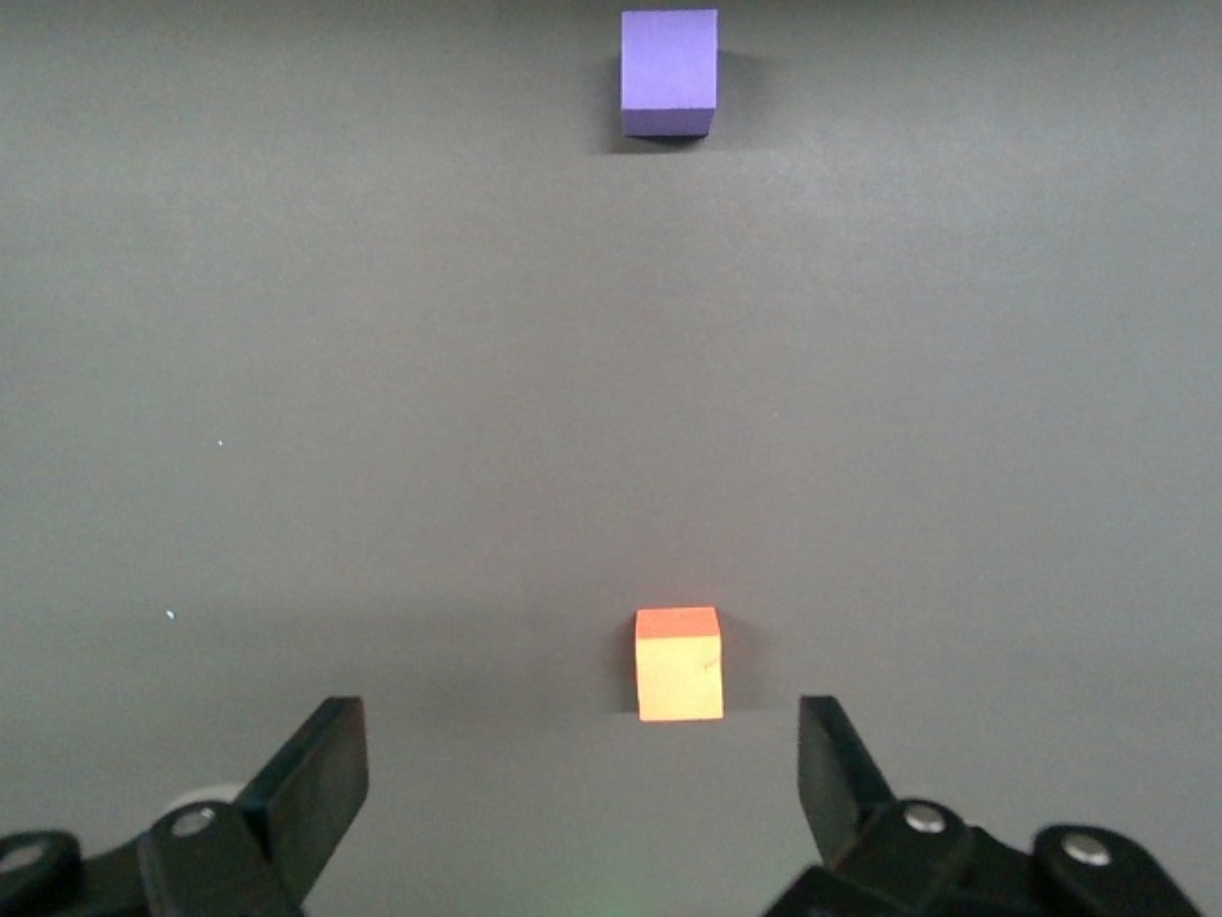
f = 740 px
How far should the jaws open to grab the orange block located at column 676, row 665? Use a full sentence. The real width of the orange block located at column 676, row 665 is roughly 6.3 centimetres.
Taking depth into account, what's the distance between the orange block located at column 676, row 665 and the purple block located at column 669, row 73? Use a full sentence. The real-world distance between the orange block located at column 676, row 665 and the purple block located at column 669, row 73 is approximately 40.4 centimetres.
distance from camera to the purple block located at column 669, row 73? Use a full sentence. In camera coordinates, the purple block located at column 669, row 73 has a depth of 47.8 centimetres.
